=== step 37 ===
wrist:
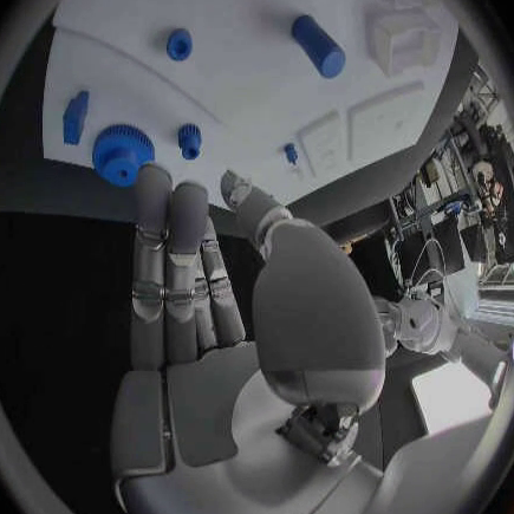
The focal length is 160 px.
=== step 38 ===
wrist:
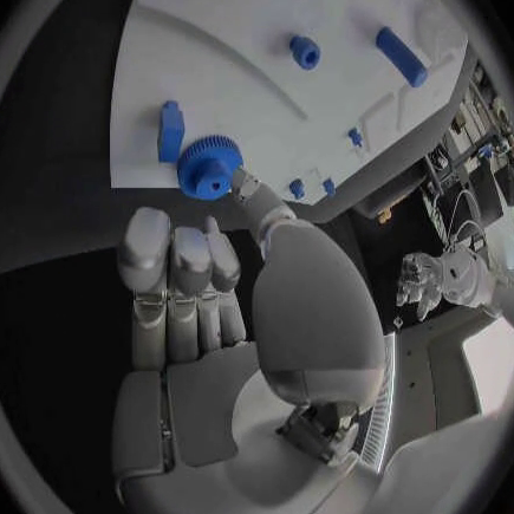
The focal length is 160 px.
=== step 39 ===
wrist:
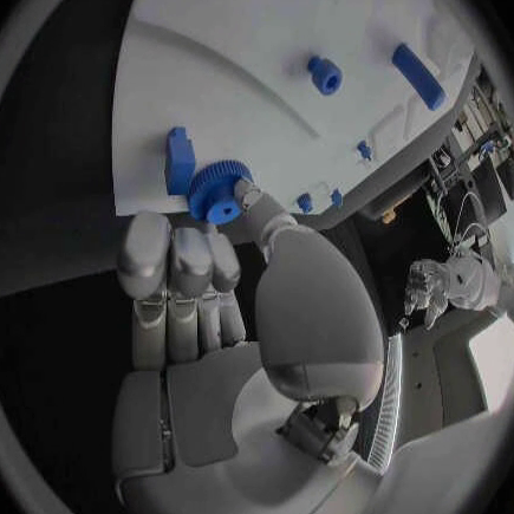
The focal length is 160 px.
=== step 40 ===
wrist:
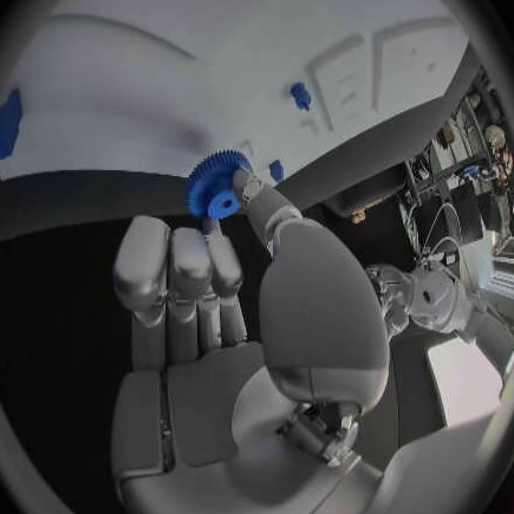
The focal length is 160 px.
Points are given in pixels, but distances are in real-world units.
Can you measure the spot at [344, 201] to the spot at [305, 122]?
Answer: 127.1 centimetres
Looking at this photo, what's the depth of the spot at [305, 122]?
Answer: 14.9 centimetres
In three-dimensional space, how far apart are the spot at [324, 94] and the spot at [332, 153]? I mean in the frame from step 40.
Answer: 16.7 centimetres
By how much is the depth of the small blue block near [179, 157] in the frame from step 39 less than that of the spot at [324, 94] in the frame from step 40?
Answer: 4.6 centimetres
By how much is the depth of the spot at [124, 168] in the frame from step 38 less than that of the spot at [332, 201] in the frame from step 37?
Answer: 31.6 centimetres
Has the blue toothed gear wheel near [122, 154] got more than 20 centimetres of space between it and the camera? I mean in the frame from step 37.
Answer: no
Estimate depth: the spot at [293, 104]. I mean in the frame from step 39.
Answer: 8.0 centimetres
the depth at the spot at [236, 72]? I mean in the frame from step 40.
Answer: 8.0 centimetres
